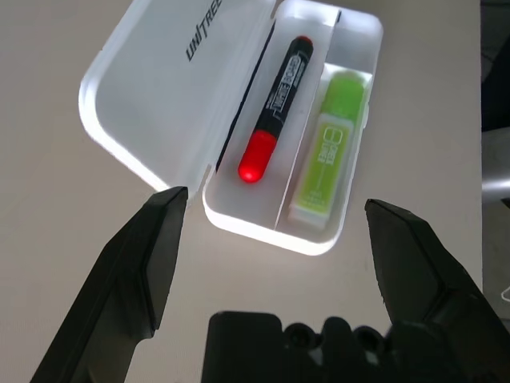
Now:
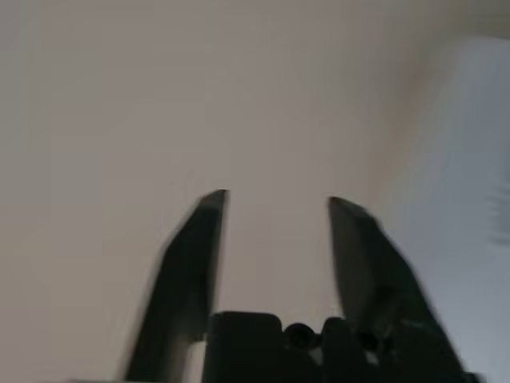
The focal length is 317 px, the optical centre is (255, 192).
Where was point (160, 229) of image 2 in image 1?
[52, 161]
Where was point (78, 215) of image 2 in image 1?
out of view
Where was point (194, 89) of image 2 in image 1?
[61, 47]
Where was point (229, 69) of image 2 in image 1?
[91, 28]
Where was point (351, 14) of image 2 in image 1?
out of view
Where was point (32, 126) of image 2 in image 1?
out of view
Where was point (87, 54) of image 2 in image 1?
out of view
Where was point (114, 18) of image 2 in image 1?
out of view
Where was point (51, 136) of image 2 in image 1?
out of view
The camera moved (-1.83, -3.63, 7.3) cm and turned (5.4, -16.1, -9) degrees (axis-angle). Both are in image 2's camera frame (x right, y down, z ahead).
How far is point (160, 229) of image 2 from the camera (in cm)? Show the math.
In image 1: (52, 161)
Lens distortion: small
Without the rotation = (52, 161) rotated by (-5.4, 16.1, 9) degrees = (166, 172)
Shift in y = 172 - 229 = -57 px
Pixels from centre = 172 - 192 = -20 px
Depth = (focal length * move down - pixels from centre * move ahead) / shift = (317 * (-3.63) - (-20) * 7.3) / (-57) = (-1150.71 - (-146)) / (-57) = -1004.71 / (-57) = 17.6 cm
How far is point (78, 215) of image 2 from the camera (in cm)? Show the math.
In image 1: out of view, so can't triangulate
Depth by eye: about 19.3 cm
